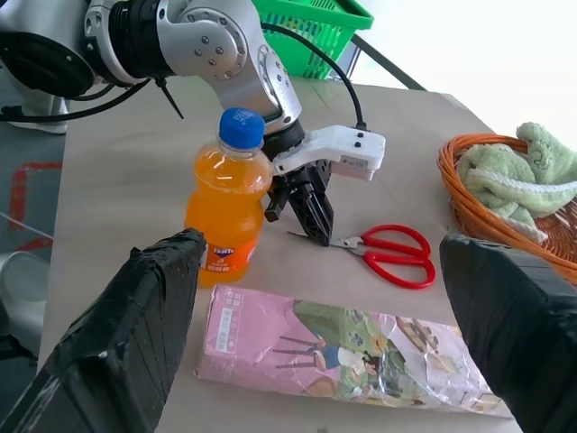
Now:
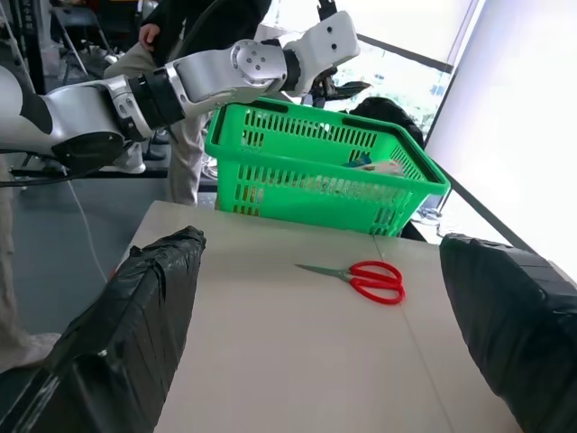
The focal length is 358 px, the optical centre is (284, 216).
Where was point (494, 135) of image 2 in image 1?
out of view
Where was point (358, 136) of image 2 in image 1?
out of view
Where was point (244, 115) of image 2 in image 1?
out of view
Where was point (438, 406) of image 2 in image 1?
[381, 187]
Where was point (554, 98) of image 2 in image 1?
out of view
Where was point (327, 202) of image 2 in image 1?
hidden
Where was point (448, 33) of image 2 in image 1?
out of view
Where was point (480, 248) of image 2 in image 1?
on the gripper
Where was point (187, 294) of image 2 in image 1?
on the gripper
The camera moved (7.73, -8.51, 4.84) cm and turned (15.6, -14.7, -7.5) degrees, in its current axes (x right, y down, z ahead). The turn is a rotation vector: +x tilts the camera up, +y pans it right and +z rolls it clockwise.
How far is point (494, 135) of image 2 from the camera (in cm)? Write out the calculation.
Same point in image 1: out of view, so can't triangulate
Depth ~ 98.4 cm
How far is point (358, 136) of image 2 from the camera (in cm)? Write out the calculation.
Same point in image 1: out of view, so can't triangulate
Depth ~ 76.4 cm
